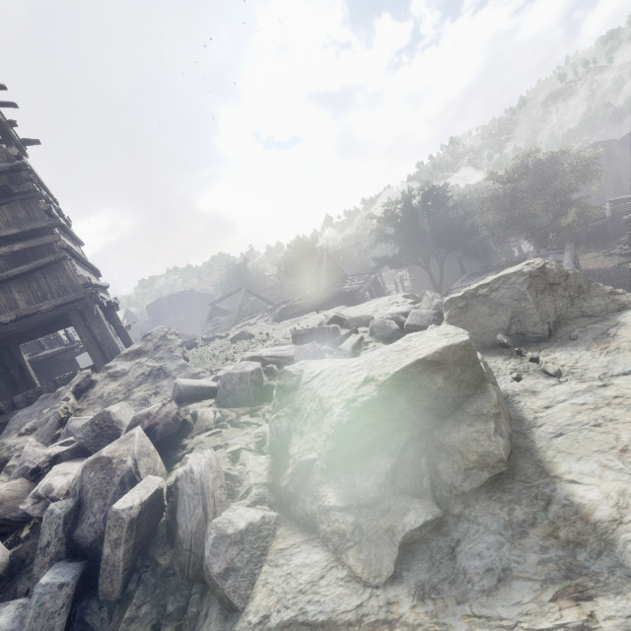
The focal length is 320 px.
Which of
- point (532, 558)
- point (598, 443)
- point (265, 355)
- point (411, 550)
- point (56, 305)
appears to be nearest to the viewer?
point (532, 558)

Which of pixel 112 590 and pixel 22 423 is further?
pixel 22 423

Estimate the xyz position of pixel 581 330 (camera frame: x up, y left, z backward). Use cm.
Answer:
(-12, -217, -257)

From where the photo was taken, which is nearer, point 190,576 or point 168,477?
point 190,576

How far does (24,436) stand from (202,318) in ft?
218

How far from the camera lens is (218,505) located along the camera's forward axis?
180cm

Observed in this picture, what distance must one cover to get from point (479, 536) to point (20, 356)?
43.6 feet

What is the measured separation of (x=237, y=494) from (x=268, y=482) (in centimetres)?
22

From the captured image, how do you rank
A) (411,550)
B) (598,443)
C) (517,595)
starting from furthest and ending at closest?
1. (598,443)
2. (411,550)
3. (517,595)

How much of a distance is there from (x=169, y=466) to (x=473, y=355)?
2458 millimetres

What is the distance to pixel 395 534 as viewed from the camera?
4.57 ft

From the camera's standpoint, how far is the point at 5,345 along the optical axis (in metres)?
9.53

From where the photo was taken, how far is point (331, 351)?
161 inches

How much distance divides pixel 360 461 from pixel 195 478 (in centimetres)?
100

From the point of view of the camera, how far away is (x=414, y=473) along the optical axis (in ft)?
5.51

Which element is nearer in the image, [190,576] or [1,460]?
[190,576]

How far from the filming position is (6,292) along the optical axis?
7504 mm

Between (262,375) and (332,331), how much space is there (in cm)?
135

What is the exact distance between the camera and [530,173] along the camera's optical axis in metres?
26.5

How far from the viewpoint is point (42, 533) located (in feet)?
6.00

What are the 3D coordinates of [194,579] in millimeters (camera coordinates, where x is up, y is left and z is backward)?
(-1404, 643, -1680)

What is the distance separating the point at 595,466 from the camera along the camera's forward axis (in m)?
1.43

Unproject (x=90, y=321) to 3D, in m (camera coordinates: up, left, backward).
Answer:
(-0.17, 5.86, -8.20)
